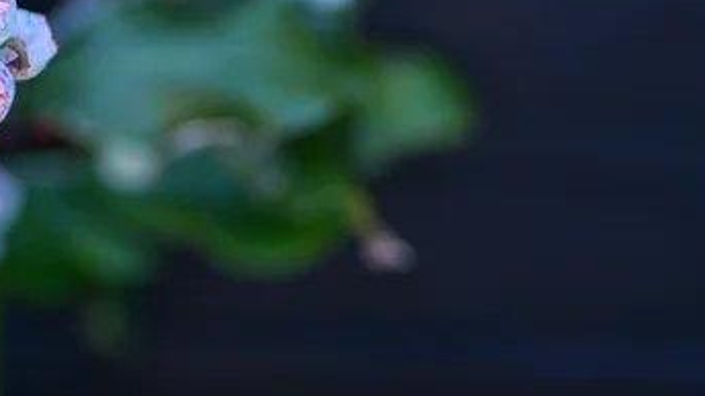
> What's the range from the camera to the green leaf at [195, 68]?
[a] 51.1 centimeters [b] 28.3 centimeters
b
